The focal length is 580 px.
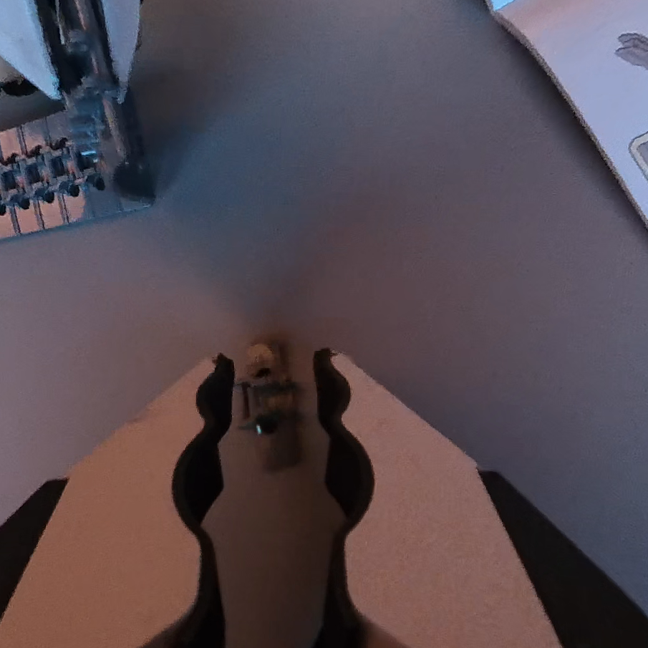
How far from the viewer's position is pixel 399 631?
0.065 meters

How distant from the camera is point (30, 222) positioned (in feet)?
0.745

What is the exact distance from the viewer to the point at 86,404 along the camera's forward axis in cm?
18.8

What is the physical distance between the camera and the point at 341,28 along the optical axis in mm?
221

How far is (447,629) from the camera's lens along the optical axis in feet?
0.217

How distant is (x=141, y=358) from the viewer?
0.620ft

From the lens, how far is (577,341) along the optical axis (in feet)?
0.497

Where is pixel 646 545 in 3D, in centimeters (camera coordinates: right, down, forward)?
(7.1, 5.1, 12.8)

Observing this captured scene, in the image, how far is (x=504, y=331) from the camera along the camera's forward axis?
158mm

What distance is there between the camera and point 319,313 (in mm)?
176
